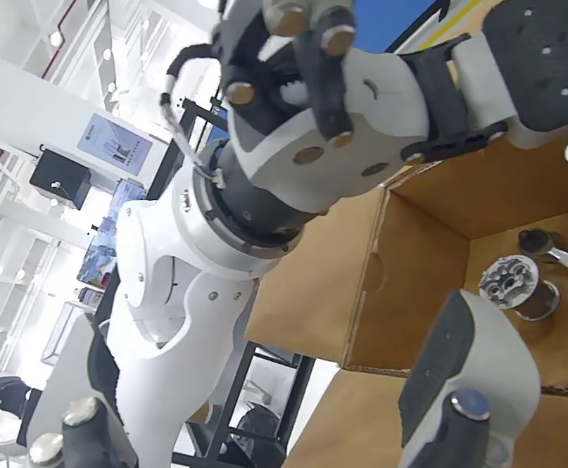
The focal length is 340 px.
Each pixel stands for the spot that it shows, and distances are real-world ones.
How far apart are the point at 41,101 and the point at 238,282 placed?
389.1 cm

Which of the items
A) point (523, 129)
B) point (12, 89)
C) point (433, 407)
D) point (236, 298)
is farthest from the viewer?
point (12, 89)

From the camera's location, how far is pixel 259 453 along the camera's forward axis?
108.1cm

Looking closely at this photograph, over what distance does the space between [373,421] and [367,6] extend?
2511 mm

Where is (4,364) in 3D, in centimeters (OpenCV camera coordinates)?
(-402.7, 187.9, 452.5)

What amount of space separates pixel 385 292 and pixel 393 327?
0.04 metres

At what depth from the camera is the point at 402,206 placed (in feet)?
1.45

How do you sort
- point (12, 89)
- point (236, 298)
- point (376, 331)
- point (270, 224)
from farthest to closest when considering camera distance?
1. point (12, 89)
2. point (376, 331)
3. point (236, 298)
4. point (270, 224)

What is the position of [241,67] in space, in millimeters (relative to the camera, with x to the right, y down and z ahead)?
(-13, -48, 105)

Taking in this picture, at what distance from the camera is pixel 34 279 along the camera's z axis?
4.77 m

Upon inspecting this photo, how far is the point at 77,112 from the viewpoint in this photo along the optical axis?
10.683ft

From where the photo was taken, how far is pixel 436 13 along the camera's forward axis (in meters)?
2.13

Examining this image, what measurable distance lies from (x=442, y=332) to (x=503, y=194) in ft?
1.20

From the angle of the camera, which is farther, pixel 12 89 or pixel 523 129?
pixel 12 89

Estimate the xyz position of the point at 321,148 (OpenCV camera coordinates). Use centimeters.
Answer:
(1.3, -3.0, 12.8)

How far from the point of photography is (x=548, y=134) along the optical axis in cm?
12.9

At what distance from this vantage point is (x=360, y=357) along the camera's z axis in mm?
385

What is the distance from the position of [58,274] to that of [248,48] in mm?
5801

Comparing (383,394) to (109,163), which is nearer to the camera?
(383,394)

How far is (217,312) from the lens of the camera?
0.23 meters

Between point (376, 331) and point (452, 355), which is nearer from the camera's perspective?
point (452, 355)

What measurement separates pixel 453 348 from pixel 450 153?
0.10m

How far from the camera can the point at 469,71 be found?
14.2 cm
